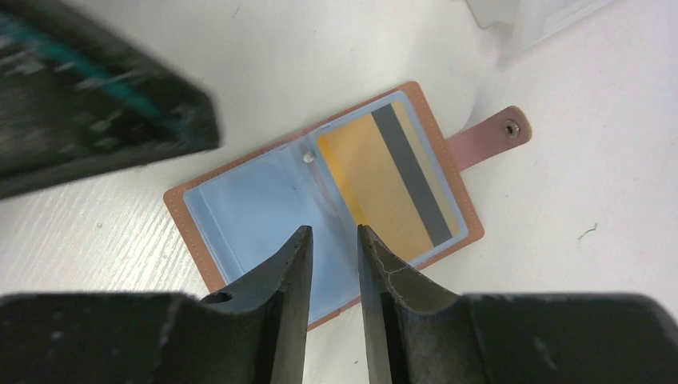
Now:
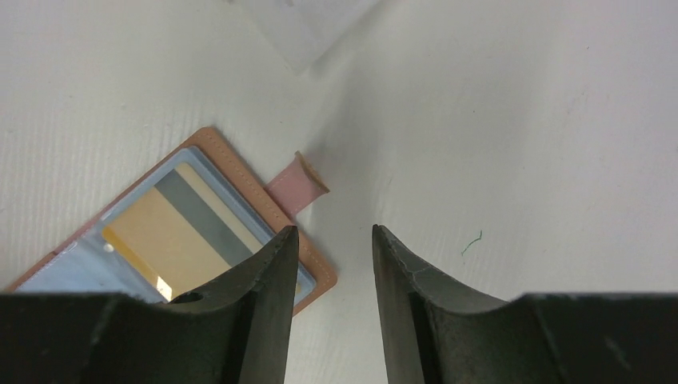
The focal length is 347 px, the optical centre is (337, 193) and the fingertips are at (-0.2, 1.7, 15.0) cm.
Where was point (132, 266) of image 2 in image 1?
[332, 178]
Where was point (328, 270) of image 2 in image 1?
[478, 224]
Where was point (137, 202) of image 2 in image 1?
[354, 122]
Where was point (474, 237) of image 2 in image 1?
[590, 227]
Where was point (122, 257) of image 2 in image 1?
[326, 167]
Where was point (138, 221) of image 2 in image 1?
[351, 137]
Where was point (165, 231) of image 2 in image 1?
[368, 153]
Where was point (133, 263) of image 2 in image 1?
[335, 175]
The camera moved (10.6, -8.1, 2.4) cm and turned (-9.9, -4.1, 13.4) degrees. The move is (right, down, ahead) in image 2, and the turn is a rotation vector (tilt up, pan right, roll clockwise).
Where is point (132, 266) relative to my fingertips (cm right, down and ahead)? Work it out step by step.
Match in image 1: (332, 178)
Lens distortion: small
With the camera's turn undone = (332, 178) rotated by (9.9, 4.1, -13.4) degrees = (346, 116)
Shift in x = 346 - 132 = 214 px
Pixels from centre = 346 - 337 = 9 px
Depth = (focal length * move right - pixels from centre * move ahead) / shift = (347 * 10.6 - 9 * 2.4) / 214 = (3678.2 - 21.6) / 214 = 3656.6 / 214 = 17.1 cm
Right of the camera = (x - centre x) * depth / focal length = (132 - 337) * 17.1 / 347 = -10.1 cm
Down from the camera = (y - centre y) * depth / focal length = (266 - 193) * 17.1 / 347 = 3.6 cm
Offset = (right, down, depth) - fingertips = (-10.1, 3.6, 17.1) - (-0.2, 1.7, 15.0) = (-9.9, 1.9, 2.1) cm
Is that point where the fingertips would close? no
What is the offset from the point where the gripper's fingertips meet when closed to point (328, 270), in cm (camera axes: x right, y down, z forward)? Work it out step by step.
Match in image 1: (478, 224)
Lens distortion: small
With the camera's turn undone = (478, 224) rotated by (9.9, 4.1, -13.4) degrees = (505, 126)
Shift in x = 505 - 328 = 177 px
Pixels from centre = 505 - 337 = 168 px
Depth = (focal length * move right - pixels from centre * move ahead) / shift = (347 * 10.6 - 168 * 2.4) / 177 = (3678.2 - 403.2) / 177 = 3275 / 177 = 18.5 cm
Right of the camera = (x - centre x) * depth / focal length = (328 - 337) * 18.5 / 347 = -0.5 cm
Down from the camera = (y - centre y) * depth / focal length = (270 - 193) * 18.5 / 347 = 4.1 cm
Offset = (right, down, depth) - fingertips = (-0.5, 4.1, 18.5) - (-0.2, 1.7, 15.0) = (-0.3, 2.4, 3.5) cm
Is that point where the fingertips would close? no
